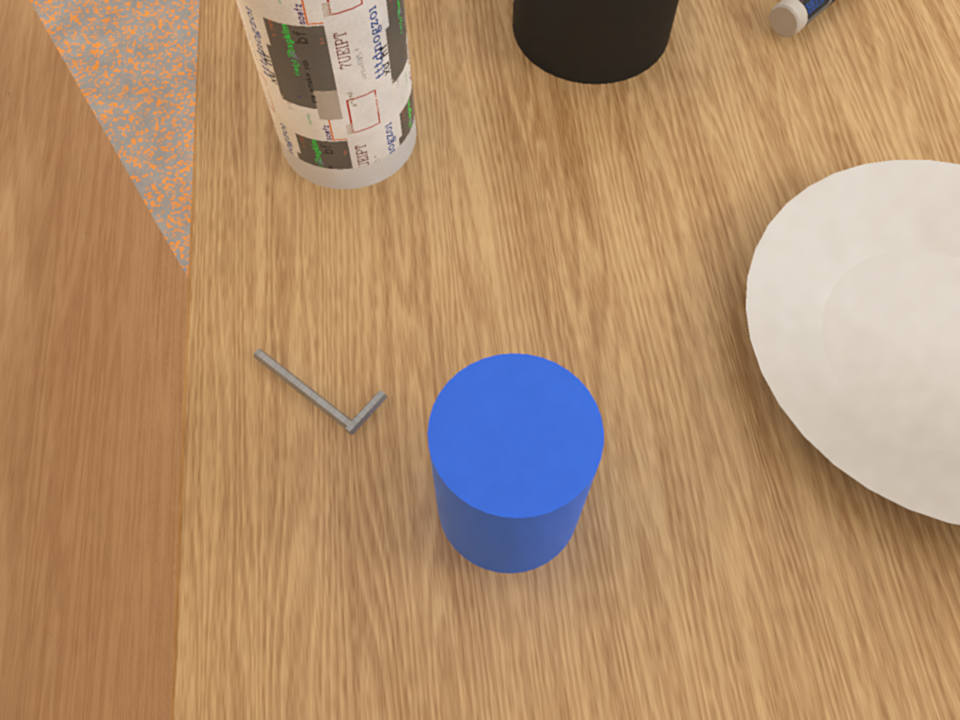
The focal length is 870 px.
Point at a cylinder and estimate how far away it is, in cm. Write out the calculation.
Location: (513, 459)
Opposite edges: (428, 431), (588, 490)
Size in the image = √((588 - 428)² + (490 - 431)²) = 171 px
True size ≈ 5.4 cm
Distance from the camera = focal length × true size / size in the image = 870 × 5.4 / 171 = 27.5 cm
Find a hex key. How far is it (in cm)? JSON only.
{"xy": [318, 399], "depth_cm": 36.1}
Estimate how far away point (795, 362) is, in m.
0.360
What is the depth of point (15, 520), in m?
0.455
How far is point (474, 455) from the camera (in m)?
0.274
